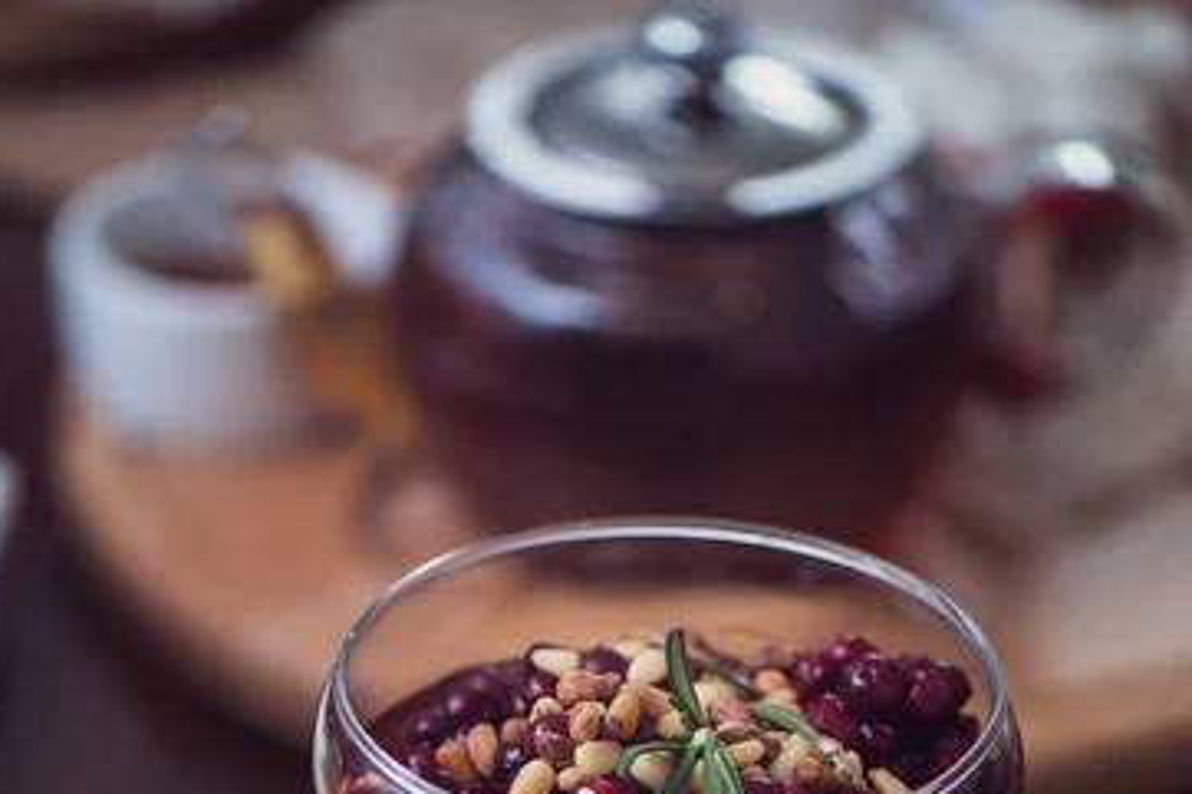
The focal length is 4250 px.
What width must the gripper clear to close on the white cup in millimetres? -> 63 millimeters.
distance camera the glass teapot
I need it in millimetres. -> 787 millimeters.
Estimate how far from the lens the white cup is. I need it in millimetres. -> 881 millimeters.
